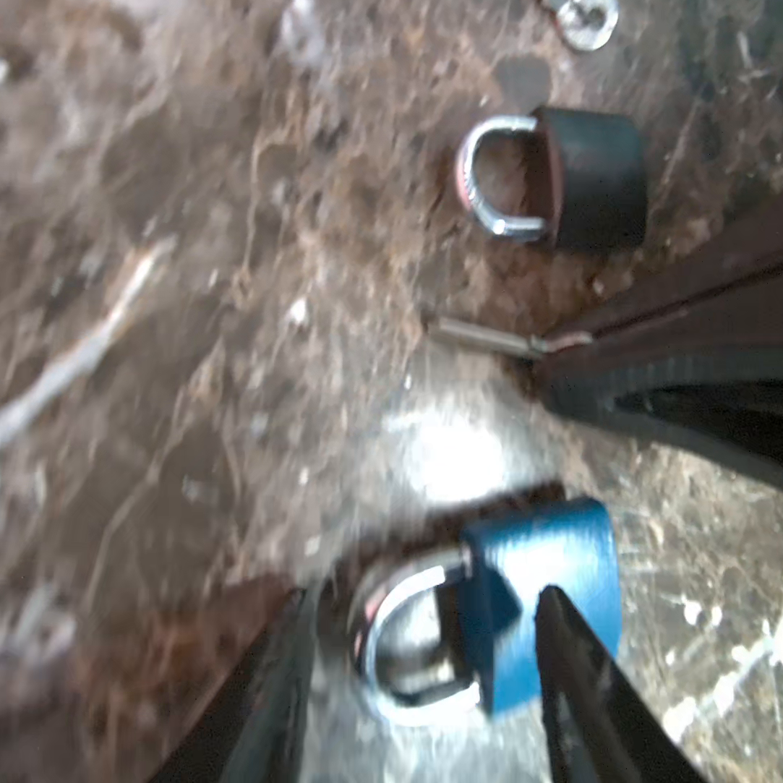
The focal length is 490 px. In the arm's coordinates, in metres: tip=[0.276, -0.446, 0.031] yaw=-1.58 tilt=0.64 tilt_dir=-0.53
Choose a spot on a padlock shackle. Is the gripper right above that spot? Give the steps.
Padlock shackle: pixel (519, 228)
Going straight down, the gripper lands at: (410, 609)
Offset right in the image ≈ 0.028 m
Offset up in the image ≈ 0.075 m
Image right, in the arm's axes = (cos(yaw), sin(yaw)) = (cos(-1.58), sin(-1.58)) = (-0.009, -1.000)
Image up, in the arm's axes = (-sin(yaw), cos(yaw)) = (1.000, -0.009)
Move = offset right * image right + offset up * image up = 0.028 * (-0.009, -1.000) + 0.075 * (1.000, -0.009) = (0.075, -0.029) m
Target = tip + move = (0.276, -0.446) + (0.075, -0.029) = (0.351, -0.475) m
Distance to move = sqrt(0.075^2 + (-0.029)^2) = 0.080 m
Lined up (within 0.02 m)? 0.080 >= 0.02, so no
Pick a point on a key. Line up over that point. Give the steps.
Key: pixel (452, 330)
Going straight down, the gripper lands at: (410, 609)
Offset right in the image ≈ 0.014 m
Offset up in the image ≈ 0.053 m
Image right, in the arm's axes = (cos(yaw), sin(yaw)) = (cos(-1.58), sin(-1.58)) = (-0.009, -1.000)
Image up, in the arm's axes = (-sin(yaw), cos(yaw)) = (1.000, -0.009)
Move = offset right * image right + offset up * image up = 0.014 * (-0.009, -1.000) + 0.053 * (1.000, -0.009) = (0.053, -0.014) m
Target = tip + move = (0.276, -0.446) + (0.053, -0.014) = (0.329, -0.460) m
Distance to move = sqrt(0.053^2 + (-0.014)^2) = 0.055 m
Lined up before the move (within 0.02 m)? 0.055 >= 0.02, so no
